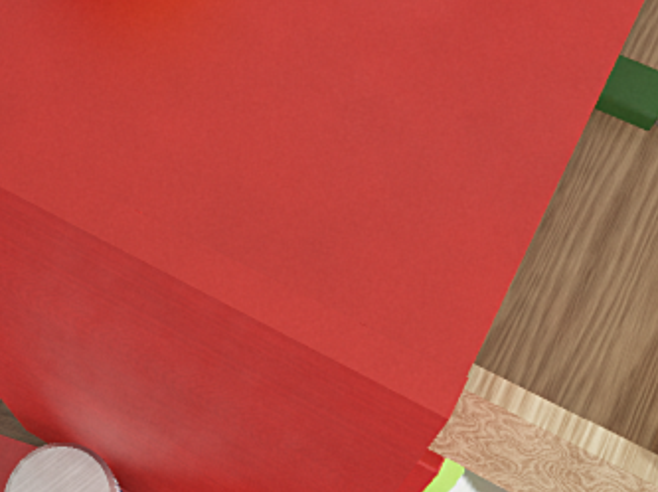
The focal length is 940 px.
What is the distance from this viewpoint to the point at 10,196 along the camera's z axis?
0.851 feet

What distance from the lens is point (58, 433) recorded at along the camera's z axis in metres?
0.630

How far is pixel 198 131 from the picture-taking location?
0.271 metres

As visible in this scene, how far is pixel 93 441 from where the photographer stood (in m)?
0.575

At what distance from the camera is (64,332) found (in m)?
0.369

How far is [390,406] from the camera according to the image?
0.829 feet

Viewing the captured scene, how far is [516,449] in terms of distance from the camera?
29.5cm
